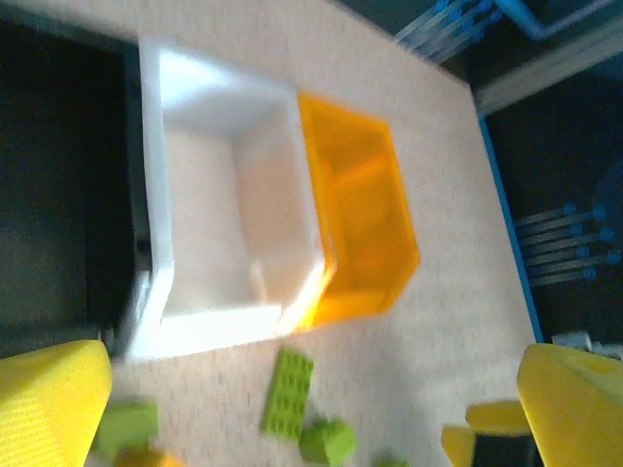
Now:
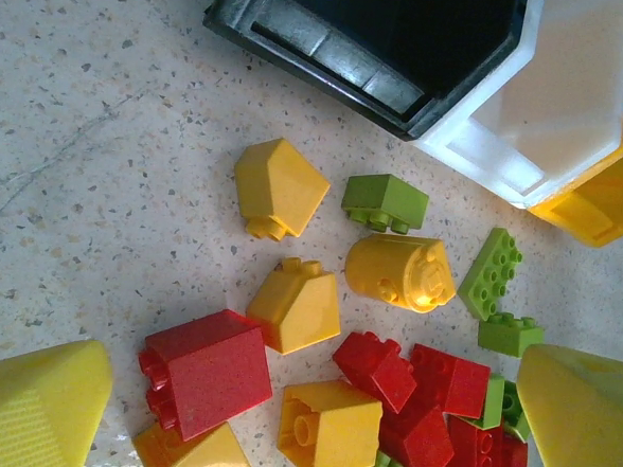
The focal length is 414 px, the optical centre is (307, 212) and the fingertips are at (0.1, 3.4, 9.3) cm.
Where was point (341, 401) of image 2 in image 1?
out of view
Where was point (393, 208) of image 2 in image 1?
[117, 438]
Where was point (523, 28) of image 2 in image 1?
[153, 255]
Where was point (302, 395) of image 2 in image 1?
out of view
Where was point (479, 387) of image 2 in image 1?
out of view
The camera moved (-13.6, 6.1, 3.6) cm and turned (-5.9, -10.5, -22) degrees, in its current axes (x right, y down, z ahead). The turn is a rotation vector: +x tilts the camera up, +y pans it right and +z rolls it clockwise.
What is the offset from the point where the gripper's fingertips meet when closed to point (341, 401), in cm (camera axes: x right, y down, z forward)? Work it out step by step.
Match in image 1: out of view, so can't triangulate
Depth ~ 19.8 cm
Right of the camera = (x - centre x) * depth / focal length = (341 - 307) * 19.8 / 414 = 1.6 cm
Down from the camera = (y - centre y) * depth / focal length = (401 - 212) * 19.8 / 414 = 9.0 cm
Offset = (right, down, depth) - fingertips = (1.6, 9.0, 19.8) - (0.1, 3.4, 9.3) = (1.5, 5.6, 10.5) cm
Would closing now pinch that exact spot? no
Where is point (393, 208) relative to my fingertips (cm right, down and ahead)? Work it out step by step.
Match in image 1: (117, 438)
Lens distortion: small
Corrected for the turn = (117, 438) rotated by (5.9, 10.5, 22) degrees = (153, 309)
Parallax in x = 153 - 393 = -240 px
Pixels from centre = 153 - 307 = -154 px
Depth = (focal length * move right - pixels from centre * move ahead) / parallax = (414 * (-13.6) - (-154) * 3.6) / (-240) = (-5630.4 - (-554.4)) / (-240) = -5076 / (-240) = 21.1 cm
Right of the camera = (x - centre x) * depth / focal length = (393 - 307) * 21.1 / 414 = 4.4 cm
Down from the camera = (y - centre y) * depth / focal length = (208 - 212) * 21.1 / 414 = -0.2 cm
Offset = (right, down, depth) - fingertips = (4.4, -0.2, 21.1) - (0.1, 3.4, 9.3) = (4.3, -3.6, 11.8) cm
Would closing now pinch that exact spot? no
